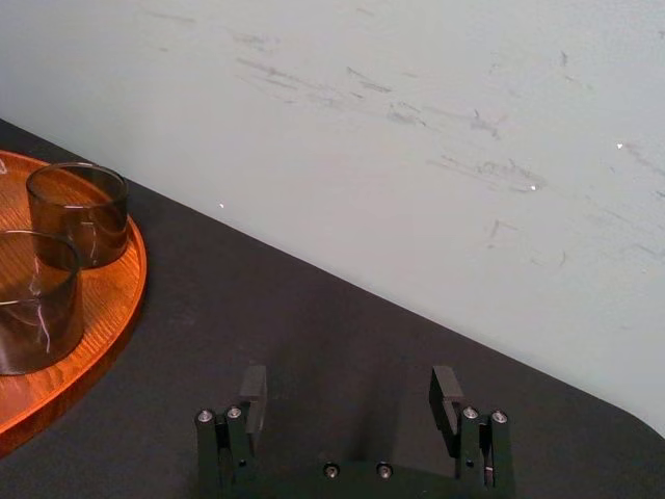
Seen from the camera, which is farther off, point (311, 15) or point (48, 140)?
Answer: point (48, 140)
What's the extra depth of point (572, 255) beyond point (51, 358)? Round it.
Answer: approximately 4 inches
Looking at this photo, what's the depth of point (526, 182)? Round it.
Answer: approximately 13 inches
